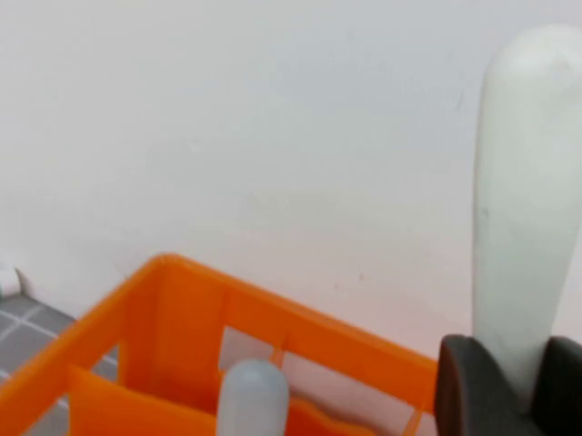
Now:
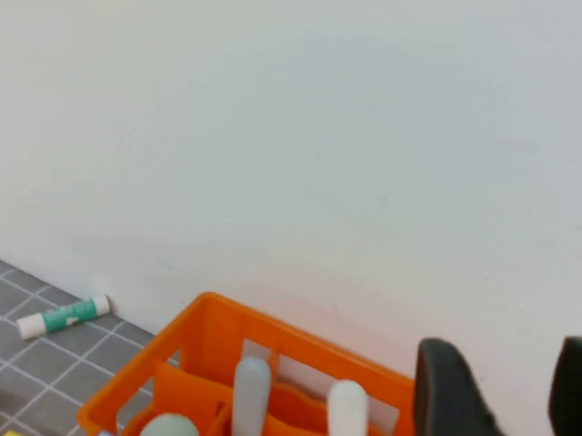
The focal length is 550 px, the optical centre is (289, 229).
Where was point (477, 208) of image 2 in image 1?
out of view
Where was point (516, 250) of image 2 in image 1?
out of view
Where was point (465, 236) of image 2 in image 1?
out of view
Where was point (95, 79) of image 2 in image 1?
out of view
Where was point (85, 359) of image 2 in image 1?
out of view
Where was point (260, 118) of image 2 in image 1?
out of view
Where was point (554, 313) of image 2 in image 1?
out of view
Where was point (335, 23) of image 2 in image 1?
out of view
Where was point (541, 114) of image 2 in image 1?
out of view
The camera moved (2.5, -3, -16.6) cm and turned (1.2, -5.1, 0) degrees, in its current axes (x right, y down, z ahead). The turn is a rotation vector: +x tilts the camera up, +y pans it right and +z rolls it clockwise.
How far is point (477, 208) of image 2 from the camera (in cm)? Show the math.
Same point in image 1: out of view, so can't triangulate
Estimated depth ≈ 34.9 cm
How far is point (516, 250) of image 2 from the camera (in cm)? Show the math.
Same point in image 1: out of view, so can't triangulate
Estimated depth ≈ 34.9 cm
